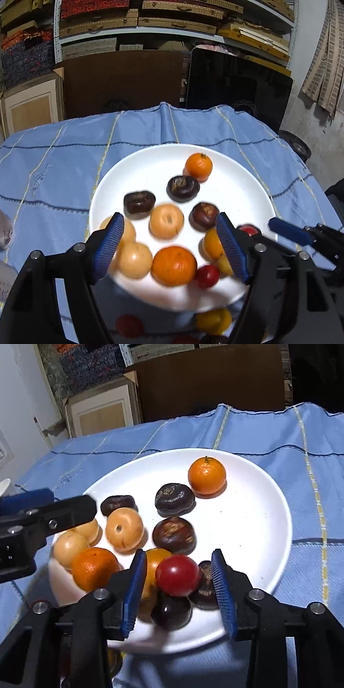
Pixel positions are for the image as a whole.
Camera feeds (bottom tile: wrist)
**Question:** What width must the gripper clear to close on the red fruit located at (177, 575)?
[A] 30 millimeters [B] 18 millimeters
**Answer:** A

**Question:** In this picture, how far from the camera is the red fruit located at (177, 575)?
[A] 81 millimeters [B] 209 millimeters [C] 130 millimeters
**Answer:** C

